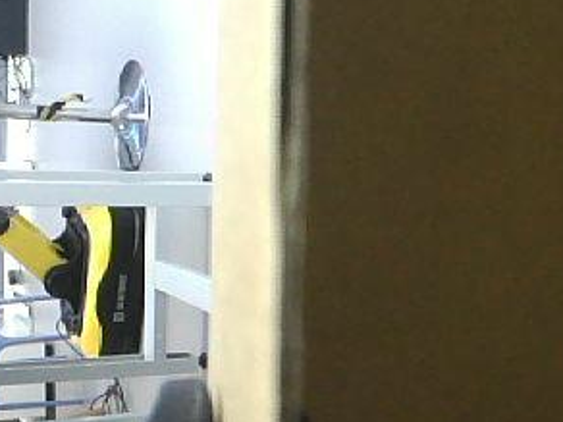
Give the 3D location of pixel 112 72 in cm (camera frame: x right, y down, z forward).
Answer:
(-62.1, -51.3, 347.1)

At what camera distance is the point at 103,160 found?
3.572m

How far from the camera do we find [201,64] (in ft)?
8.767

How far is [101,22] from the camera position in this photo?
364.2 cm

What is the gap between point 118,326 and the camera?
118.43 inches

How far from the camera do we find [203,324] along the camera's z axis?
262.9cm

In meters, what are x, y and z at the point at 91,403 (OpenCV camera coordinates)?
(-0.691, 0.703, 3.441)

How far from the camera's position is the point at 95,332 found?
302.2 cm

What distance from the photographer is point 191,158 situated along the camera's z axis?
275.2 cm

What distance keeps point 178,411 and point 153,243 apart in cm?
254.5

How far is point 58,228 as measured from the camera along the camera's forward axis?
3.413 meters

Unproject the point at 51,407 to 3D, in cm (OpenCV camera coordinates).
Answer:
(-86.6, 74.1, 354.9)

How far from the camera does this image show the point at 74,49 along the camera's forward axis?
402.1cm
